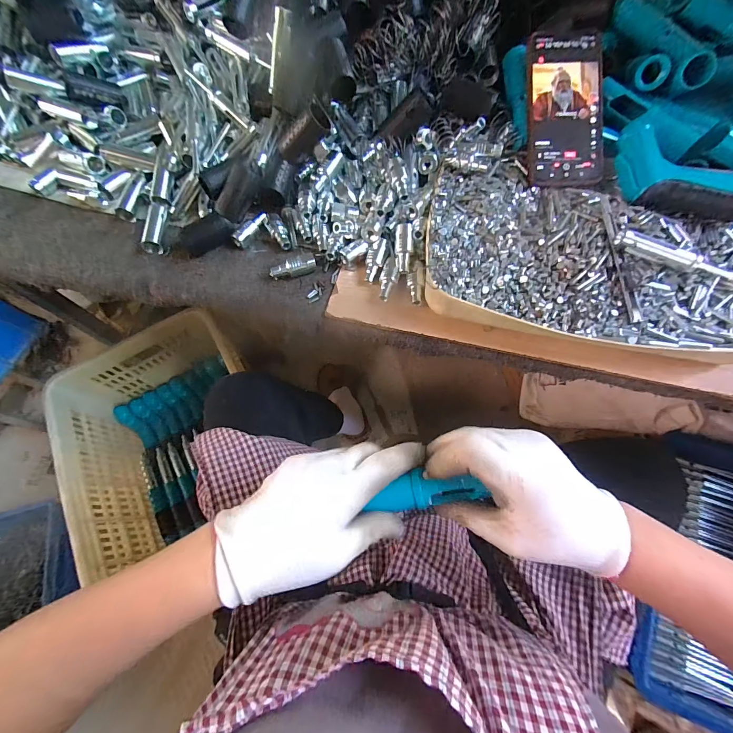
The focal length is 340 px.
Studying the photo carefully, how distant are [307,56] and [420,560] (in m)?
0.573

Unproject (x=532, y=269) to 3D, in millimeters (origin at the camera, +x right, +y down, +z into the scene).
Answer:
(164, -96, 341)

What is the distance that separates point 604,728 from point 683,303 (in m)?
0.345

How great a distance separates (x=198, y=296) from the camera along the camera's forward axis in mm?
417

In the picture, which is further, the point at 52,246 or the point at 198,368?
the point at 198,368

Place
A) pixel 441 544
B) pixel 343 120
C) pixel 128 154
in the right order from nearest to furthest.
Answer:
pixel 441 544 < pixel 343 120 < pixel 128 154

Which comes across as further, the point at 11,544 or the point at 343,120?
the point at 11,544

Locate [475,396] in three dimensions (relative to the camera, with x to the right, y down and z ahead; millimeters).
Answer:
(312, 87, 990)

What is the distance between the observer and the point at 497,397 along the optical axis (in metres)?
0.969

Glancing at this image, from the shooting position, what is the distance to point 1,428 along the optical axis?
3.135ft

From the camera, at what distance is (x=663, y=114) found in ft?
1.243

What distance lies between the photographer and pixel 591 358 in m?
0.351

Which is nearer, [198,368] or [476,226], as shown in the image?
[476,226]

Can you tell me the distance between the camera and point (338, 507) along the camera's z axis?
22.2 cm

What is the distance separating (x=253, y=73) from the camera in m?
0.451

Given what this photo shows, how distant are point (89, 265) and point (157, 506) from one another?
23.69 inches

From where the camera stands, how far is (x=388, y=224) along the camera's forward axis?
0.400m

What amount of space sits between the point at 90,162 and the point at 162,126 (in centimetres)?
10.9

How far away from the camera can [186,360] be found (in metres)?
0.856

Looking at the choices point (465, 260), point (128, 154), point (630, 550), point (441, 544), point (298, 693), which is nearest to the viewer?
point (298, 693)

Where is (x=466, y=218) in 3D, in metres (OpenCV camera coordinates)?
(0.106, -0.156, 0.364)

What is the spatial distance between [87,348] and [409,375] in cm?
96.3

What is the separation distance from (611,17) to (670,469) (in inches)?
22.27
